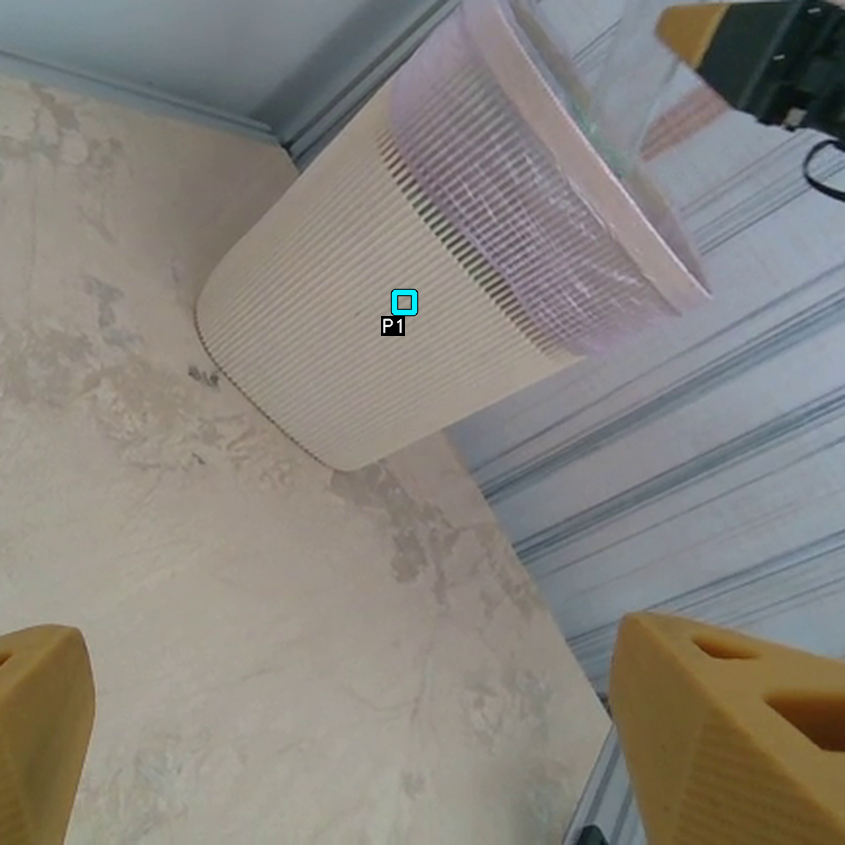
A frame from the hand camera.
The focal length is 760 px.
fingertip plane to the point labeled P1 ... 36.2 cm
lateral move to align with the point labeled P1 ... 3.7 cm right
